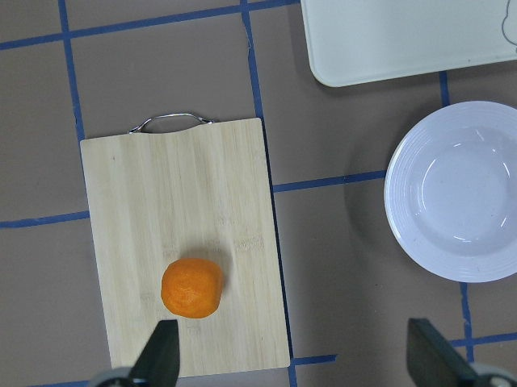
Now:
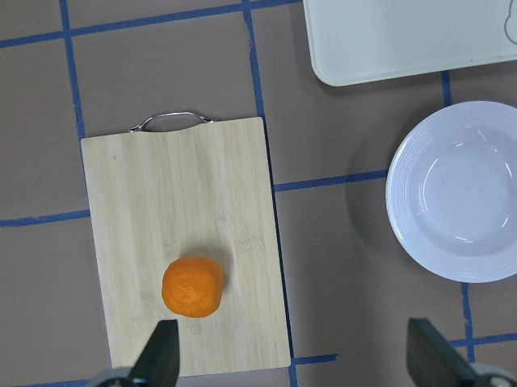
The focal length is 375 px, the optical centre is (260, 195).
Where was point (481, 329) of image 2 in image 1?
[481, 329]
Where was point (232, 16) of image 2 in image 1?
[230, 17]
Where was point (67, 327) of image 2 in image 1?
[67, 328]
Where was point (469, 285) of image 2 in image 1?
[468, 285]
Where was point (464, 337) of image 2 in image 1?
[463, 337]
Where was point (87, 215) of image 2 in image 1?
[86, 216]
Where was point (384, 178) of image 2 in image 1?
[382, 178]
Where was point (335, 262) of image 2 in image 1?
[334, 262]
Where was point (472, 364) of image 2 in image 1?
[471, 363]
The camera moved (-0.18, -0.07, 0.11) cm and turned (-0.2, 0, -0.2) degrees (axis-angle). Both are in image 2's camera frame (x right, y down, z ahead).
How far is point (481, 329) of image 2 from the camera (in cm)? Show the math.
Same point in image 1: (481, 329)
Lens distortion: small
With the camera's turn undone = (481, 329) rotated by (0.2, 0, 0.2) degrees = (480, 328)
Disparity in x = 480 - 481 = -1 px, too small to triangulate
Estimated depth: about 49.8 cm
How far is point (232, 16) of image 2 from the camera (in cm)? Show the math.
Same point in image 1: (230, 17)
Lens distortion: small
With the camera's turn undone = (230, 17) rotated by (0.2, 0, 0.2) degrees = (231, 15)
Disparity in x = 231 - 232 = -1 px, too small to triangulate
Estimated depth: about 48.6 cm
